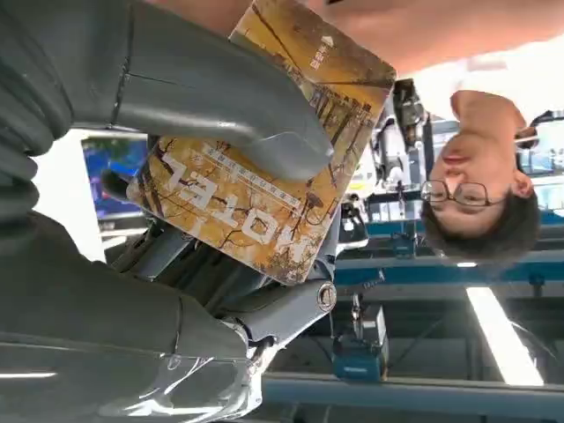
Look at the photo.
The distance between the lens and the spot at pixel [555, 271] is 3.89 meters.
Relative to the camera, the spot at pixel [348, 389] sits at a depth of 2.22 meters.
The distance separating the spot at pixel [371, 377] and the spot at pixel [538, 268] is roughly 2.95 meters.
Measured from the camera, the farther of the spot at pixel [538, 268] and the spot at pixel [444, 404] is the spot at pixel [538, 268].
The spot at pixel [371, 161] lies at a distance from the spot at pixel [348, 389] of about 1.34 meters.
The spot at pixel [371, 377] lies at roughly 2.07 meters from the camera.
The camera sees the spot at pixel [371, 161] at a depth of 1.94 meters.
